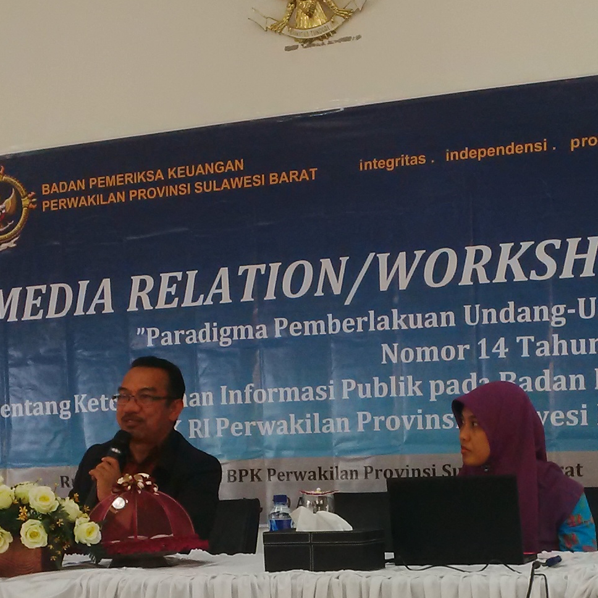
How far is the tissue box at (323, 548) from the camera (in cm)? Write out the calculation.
Edges: (263, 552), (384, 551)
True span ~ 27.0 cm
Apparent span = sqrt((384 - 263)**2 + (552 - 551)**2) = 121 px
Focal length ~ 1380 px
Distance = focal length * true span / apparent span = 1380 * 27.0 / 121 = 307.9 cm
